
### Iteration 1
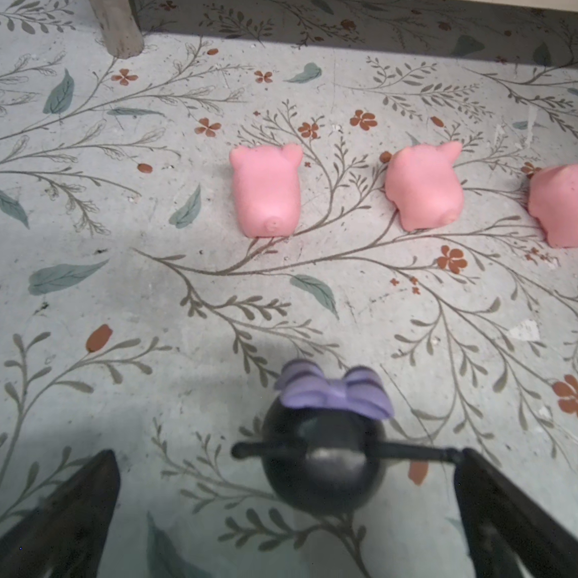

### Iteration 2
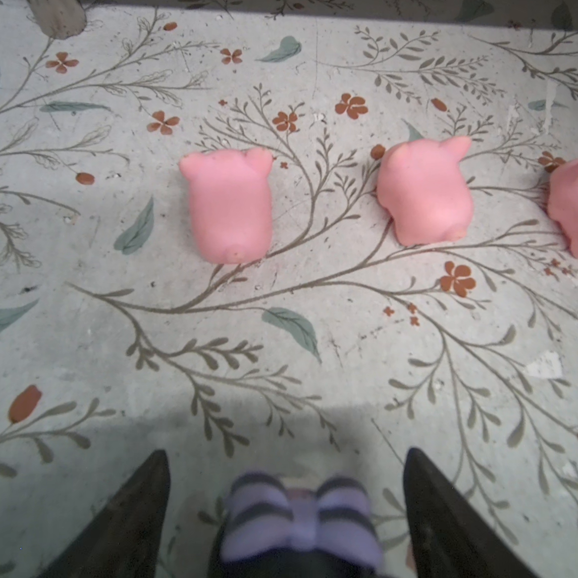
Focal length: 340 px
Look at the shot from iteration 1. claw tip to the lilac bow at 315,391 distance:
2.5 cm
